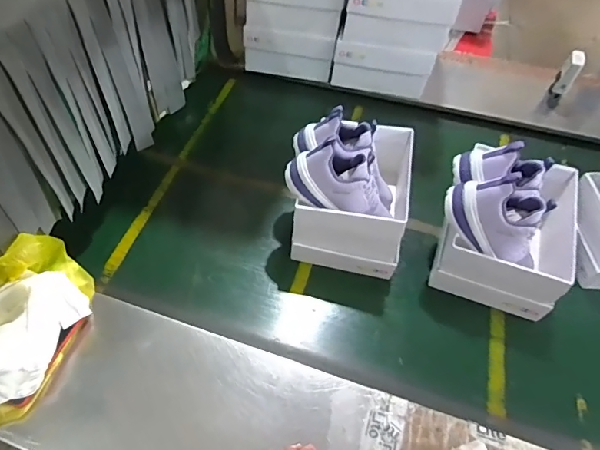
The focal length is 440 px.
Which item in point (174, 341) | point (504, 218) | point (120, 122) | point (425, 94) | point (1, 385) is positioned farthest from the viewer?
point (425, 94)

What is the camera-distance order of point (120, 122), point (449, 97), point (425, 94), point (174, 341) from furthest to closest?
point (449, 97) → point (425, 94) → point (120, 122) → point (174, 341)

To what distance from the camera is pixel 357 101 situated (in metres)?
1.250

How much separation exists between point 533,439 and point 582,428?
10.0 cm

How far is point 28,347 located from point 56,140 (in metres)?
0.324

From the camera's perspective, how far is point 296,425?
63.4 cm

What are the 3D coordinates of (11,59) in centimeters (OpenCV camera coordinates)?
(-37.8, -21.6, 55.3)

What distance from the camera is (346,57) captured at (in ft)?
3.846

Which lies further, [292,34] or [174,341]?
[292,34]

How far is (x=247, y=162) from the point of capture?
4.537 feet

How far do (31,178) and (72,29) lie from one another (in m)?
0.234

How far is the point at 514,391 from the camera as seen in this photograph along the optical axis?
29.24 inches

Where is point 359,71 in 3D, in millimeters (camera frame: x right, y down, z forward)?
(138, -382, 1193)

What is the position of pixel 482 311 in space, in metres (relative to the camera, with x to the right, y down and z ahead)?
(0.329, 0.164, 0.852)

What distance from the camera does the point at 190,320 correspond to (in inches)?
30.14

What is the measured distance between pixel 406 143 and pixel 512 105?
1.621 ft

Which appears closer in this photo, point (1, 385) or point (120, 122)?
point (1, 385)

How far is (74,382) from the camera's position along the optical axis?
0.639 metres

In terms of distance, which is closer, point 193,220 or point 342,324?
point 342,324

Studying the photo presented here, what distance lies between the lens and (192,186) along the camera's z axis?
3.979ft

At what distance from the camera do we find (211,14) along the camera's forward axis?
3.908 ft

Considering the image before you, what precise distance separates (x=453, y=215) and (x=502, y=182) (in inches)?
3.30

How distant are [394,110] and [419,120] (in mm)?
70
